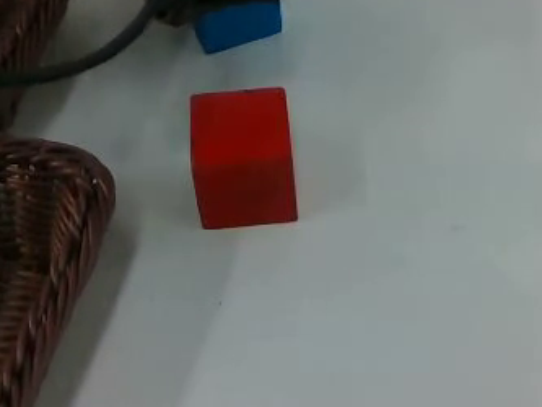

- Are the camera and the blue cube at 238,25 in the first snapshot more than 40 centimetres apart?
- Yes.
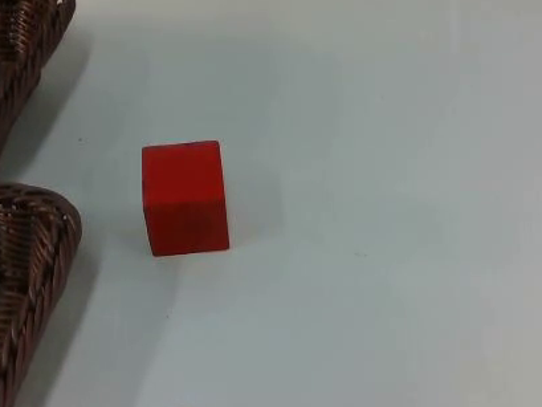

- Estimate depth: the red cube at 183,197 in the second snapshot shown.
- Seen from the camera, the red cube at 183,197 in the second snapshot shown lies at a depth of 46.3 centimetres.
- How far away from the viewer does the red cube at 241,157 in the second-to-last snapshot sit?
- The camera depth at the red cube at 241,157 in the second-to-last snapshot is 46.4 centimetres.
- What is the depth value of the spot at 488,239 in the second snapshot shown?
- The estimated depth of the spot at 488,239 in the second snapshot shown from the camera is 49.7 centimetres.
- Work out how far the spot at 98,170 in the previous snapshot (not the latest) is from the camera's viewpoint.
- Along the camera's viewing axis, the spot at 98,170 in the previous snapshot (not the latest) is 44.3 centimetres out.
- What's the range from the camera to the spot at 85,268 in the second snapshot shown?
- From the lens, the spot at 85,268 in the second snapshot shown is about 49.0 centimetres away.
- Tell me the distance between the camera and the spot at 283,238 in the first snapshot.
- In camera coordinates, the spot at 283,238 in the first snapshot has a depth of 49.2 centimetres.
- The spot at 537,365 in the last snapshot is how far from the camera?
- From the lens, the spot at 537,365 in the last snapshot is about 43.6 centimetres away.
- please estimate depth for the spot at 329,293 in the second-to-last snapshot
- The distance between the lens and the spot at 329,293 in the second-to-last snapshot is 46.7 centimetres.
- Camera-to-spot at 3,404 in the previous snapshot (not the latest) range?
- From the look of it, the spot at 3,404 in the previous snapshot (not the latest) is 37.2 centimetres from the camera.
